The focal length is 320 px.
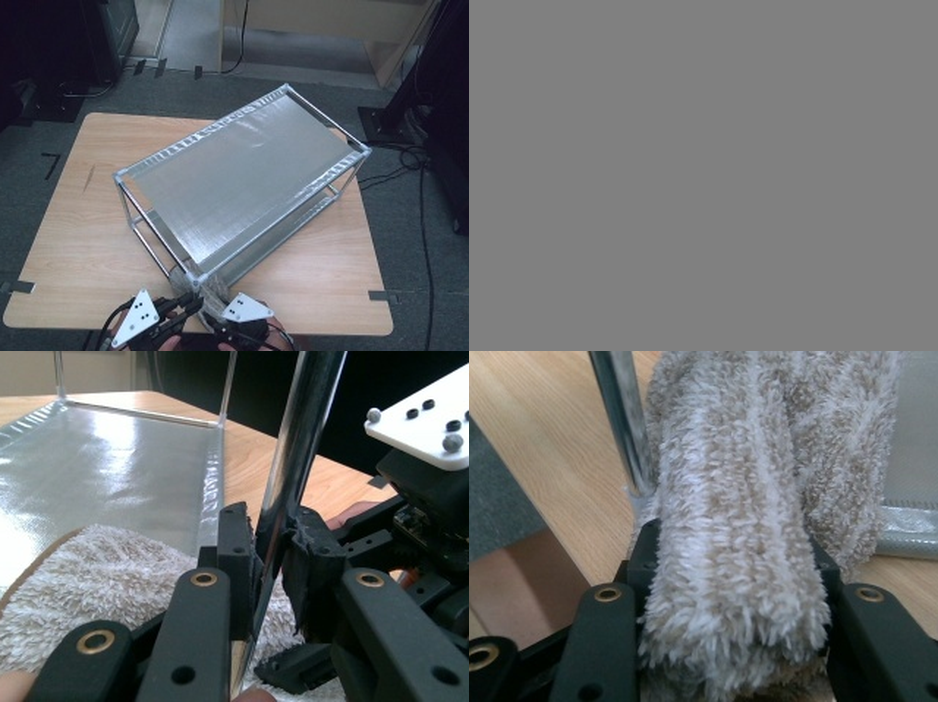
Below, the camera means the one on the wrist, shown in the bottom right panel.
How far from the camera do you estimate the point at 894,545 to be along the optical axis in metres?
0.110

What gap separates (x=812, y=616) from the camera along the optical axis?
69mm

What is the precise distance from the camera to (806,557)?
0.077 meters

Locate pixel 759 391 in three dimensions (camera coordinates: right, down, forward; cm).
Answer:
(1.8, -4.4, 10.3)

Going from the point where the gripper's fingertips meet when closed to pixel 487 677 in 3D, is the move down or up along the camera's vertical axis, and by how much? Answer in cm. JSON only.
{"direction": "down", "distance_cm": 1.9}

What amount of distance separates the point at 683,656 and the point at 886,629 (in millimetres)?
40

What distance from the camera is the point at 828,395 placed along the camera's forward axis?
0.114 m

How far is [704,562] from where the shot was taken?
7.1cm

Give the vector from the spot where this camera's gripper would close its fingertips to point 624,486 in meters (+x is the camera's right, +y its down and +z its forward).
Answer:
(-0.043, -0.026, 0.038)

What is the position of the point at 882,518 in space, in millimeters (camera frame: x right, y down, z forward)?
(61, -3, 110)

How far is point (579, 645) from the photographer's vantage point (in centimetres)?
5.6

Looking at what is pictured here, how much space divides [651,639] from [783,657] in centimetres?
2.9

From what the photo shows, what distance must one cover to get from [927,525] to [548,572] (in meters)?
0.262

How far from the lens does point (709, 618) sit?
6.4 cm

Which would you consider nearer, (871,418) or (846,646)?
(846,646)

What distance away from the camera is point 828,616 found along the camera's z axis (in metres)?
0.074

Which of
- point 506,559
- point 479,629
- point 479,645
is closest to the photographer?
point 479,645

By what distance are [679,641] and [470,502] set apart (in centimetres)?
125.9

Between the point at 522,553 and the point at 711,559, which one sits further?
the point at 522,553

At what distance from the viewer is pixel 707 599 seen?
6.6 centimetres

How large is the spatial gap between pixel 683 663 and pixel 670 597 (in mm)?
13

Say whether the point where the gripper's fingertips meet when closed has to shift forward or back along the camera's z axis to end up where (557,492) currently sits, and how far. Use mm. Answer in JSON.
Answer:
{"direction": "forward", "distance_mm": 39}

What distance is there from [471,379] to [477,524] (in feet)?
3.187

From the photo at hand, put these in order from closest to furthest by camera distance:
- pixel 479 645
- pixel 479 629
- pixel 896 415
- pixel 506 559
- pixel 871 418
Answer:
1. pixel 479 645
2. pixel 871 418
3. pixel 896 415
4. pixel 479 629
5. pixel 506 559

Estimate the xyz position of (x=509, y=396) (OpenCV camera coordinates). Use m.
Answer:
(-0.123, -0.082, 0.196)

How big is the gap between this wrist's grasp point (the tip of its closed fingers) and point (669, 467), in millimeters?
34

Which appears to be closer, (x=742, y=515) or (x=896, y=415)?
(x=742, y=515)
